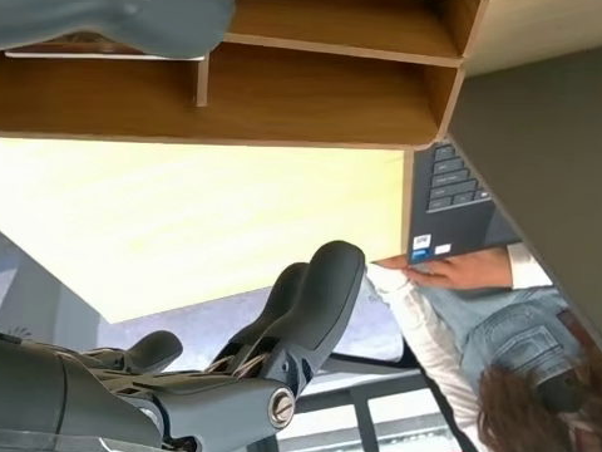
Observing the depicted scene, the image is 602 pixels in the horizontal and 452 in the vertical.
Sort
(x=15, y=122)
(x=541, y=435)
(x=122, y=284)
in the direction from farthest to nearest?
1. (x=541, y=435)
2. (x=122, y=284)
3. (x=15, y=122)

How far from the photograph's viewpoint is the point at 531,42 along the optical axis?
38.3 cm

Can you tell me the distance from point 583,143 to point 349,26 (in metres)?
0.164

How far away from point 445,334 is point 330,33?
0.825 meters

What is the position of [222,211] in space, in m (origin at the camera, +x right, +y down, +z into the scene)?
(-0.071, -0.013, 0.480)

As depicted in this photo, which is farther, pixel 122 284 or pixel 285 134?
pixel 122 284

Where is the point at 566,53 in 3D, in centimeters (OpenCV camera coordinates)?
(18.0, -11.9, 39.6)

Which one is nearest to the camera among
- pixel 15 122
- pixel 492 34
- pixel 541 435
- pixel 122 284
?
pixel 15 122

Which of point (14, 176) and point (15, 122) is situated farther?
point (14, 176)

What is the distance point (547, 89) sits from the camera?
0.360m

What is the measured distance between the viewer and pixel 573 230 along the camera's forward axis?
251 millimetres

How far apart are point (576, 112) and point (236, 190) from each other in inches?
9.86

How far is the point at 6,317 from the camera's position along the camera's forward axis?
48.80 inches

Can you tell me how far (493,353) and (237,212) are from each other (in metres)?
0.558

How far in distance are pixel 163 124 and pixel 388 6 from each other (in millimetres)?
103

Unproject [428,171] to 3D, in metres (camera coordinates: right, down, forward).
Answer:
(0.103, -0.045, 0.465)

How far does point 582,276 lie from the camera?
0.227 metres

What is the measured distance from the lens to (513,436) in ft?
2.661

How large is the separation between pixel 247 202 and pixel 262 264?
0.107 m

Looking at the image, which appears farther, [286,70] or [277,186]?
[277,186]

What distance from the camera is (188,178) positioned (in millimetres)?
436

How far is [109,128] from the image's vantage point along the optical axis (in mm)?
186

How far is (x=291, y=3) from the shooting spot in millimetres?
207
